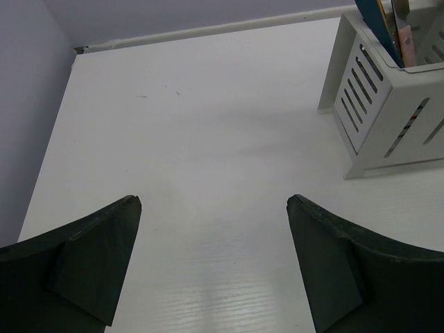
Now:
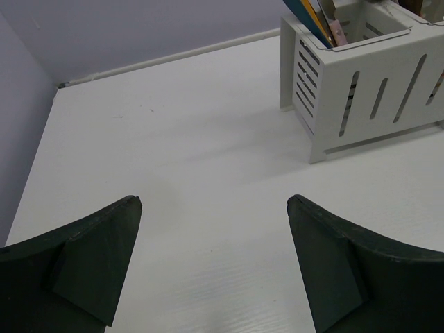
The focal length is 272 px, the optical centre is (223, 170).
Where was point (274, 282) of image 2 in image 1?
[296, 306]
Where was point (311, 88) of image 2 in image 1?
[363, 101]
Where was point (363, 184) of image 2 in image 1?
[400, 211]
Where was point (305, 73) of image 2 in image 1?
[359, 83]
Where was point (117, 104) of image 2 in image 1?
[140, 80]
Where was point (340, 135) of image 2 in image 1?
[387, 155]
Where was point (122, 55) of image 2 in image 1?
[147, 23]
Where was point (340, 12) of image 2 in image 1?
[414, 15]
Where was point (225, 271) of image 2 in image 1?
[246, 287]
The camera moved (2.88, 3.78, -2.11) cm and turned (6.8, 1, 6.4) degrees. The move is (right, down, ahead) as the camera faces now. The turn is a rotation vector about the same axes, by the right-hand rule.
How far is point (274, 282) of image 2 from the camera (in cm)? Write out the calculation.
Same point in image 1: (296, 306)
Lens distortion: small
Without the rotation = (296, 306) rotated by (-6.8, -1, -6.4) degrees = (313, 339)
Parallax in y = 339 - 282 = 57 px
Pixels from centre = 339 - 170 = 169 px
Depth = (focal length * move down - pixels from centre * move ahead) / parallax = (272 * 3.78 - 169 * (-2.11)) / 57 = (1028.16 - (-356.59)) / 57 = 1384.75 / 57 = 24.3 cm
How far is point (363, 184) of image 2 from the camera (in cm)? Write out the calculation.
Same point in image 1: (400, 211)
Lens distortion: small
Without the rotation = (400, 211) rotated by (-6.8, -1, -6.4) degrees = (402, 224)
Parallax in y = 224 - 184 = 40 px
Pixels from centre = 224 - 170 = 54 px
Depth = (focal length * move down - pixels from centre * move ahead) / parallax = (272 * 3.78 - 54 * (-2.11)) / 40 = (1028.16 - (-113.94)) / 40 = 1142.1 / 40 = 28.6 cm
